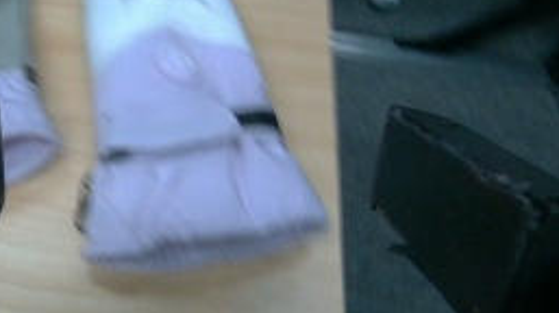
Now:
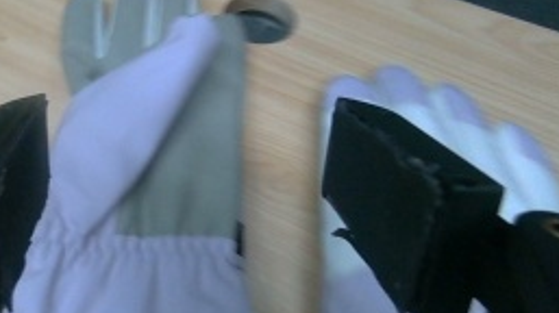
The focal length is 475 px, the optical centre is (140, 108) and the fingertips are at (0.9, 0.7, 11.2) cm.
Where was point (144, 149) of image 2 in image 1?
out of view
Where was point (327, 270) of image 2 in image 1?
[92, 73]
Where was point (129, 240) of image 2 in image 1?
out of view
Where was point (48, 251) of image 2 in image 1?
out of view
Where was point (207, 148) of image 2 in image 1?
[0, 30]
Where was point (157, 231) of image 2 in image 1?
out of view
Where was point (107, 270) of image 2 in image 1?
out of view
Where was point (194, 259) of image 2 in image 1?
out of view
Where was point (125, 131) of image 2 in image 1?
out of view
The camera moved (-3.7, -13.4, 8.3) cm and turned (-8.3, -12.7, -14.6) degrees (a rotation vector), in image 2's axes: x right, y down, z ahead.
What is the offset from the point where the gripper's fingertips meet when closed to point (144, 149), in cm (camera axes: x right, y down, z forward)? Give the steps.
In image 1: out of view, so can't triangulate
Depth ≈ 23.0 cm
Right of the camera = (x − centre x) × depth ÷ focal length = (144 − 140) × 23.0 ÷ 475 = 0.2 cm
Down from the camera = (y − centre y) × depth ÷ focal length = (149 − 108) × 23.0 ÷ 475 = 2.0 cm
Offset = (right, down, depth) − fingertips = (0.2, 2.0, 23.0) − (0.9, 0.7, 11.2) = (-0.7, 1.3, 11.8) cm
Between the fingers? no
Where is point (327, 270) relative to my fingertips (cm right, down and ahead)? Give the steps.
In image 1: (92, 73)
Lens distortion: small
Corrected for the turn = (92, 73) rotated by (8.3, 12.7, 14.6) degrees = (217, 5)
Shift in y = 5 − 270 = -265 px
Pixels from centre = 5 − 108 = -103 px
Depth = (focal length × move down − pixels from centre × move ahead) ÷ shift = (475 × (-13.4) − (-103) × 8.3) ÷ (-265) = (-6365 − (-854.9)) ÷ (-265) = -5510.1 ÷ (-265) = 20.8 cm
Right of the camera = (x − centre x) × depth ÷ focal length = (327 − 140) × 20.8 ÷ 475 = 8.2 cm
Down from the camera = (y − centre y) × depth ÷ focal length = (270 − 108) × 20.8 ÷ 475 = 7.1 cm
Offset = (right, down, depth) − fingertips = (8.2, 7.1, 20.8) − (0.9, 0.7, 11.2) = (7.3, 6.4, 9.6) cm
Between the fingers? no
